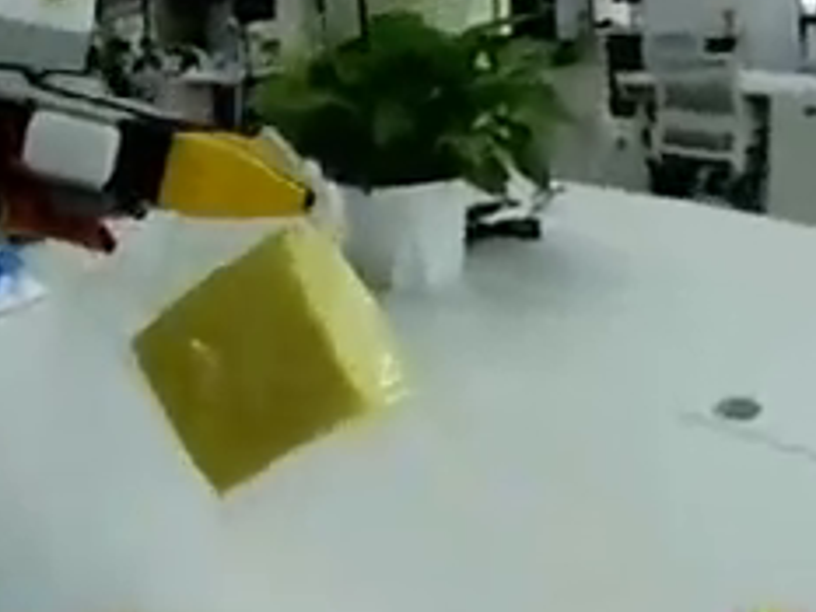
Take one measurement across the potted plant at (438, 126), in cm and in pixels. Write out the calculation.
Real span ≈ 28.2 cm
Edges: (343, 188), (543, 60)
Span in the image = √((543 − 343)² + (188 − 60)²) = 237 px
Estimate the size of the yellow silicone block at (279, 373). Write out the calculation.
Real span ≈ 6.9 cm
Edges: (222, 266), (314, 438)
Span in the image = √((314 − 222)² + (438 − 266)²) = 195 px
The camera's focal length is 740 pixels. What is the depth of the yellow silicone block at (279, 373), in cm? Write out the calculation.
Depth = focal length × real span ÷ span in the image = 740 × 6.9 ÷ 195 = 26.2 cm
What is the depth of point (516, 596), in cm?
41.0
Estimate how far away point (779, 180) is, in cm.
296.0
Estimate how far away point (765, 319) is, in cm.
73.8
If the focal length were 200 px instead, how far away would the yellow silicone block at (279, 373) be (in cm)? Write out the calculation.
Depth = focal length × real span ÷ span in the image = 200 × 6.9 ÷ 195 = 7.1 cm
